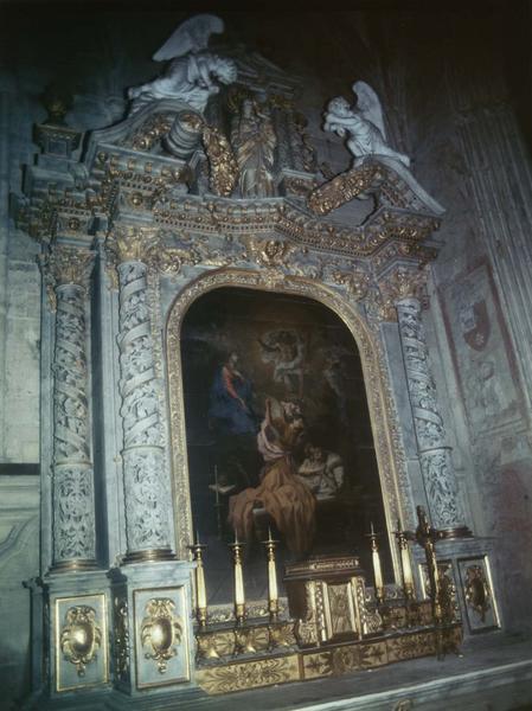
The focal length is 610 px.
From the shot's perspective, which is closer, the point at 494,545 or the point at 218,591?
the point at 218,591

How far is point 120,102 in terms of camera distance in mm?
7543

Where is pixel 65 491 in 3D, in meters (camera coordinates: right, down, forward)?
(-1.79, 1.21, 5.41)

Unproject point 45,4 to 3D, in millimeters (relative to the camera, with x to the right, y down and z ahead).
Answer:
(-2645, -4216, 7266)

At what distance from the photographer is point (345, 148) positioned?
889 cm

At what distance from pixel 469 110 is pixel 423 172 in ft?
3.35

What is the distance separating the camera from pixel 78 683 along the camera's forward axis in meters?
4.86

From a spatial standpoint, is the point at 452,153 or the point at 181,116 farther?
the point at 452,153

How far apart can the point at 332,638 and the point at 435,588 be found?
1.20 meters

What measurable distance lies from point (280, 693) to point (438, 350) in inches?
189

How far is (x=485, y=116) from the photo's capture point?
8070 mm

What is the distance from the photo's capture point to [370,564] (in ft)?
21.0

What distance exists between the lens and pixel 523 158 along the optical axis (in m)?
7.70

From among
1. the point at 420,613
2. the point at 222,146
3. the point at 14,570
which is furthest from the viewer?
the point at 222,146

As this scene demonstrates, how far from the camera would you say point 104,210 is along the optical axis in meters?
6.48

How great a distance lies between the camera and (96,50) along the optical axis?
25.5ft

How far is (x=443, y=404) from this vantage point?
7.86 meters

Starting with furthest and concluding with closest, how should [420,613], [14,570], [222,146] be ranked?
[222,146] → [420,613] → [14,570]

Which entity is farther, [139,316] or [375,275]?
[375,275]

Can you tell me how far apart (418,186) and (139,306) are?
3953 mm

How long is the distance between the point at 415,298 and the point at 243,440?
122 inches

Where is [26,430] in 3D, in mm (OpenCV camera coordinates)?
(-2285, 718, 5781)

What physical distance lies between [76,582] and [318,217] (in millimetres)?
5026
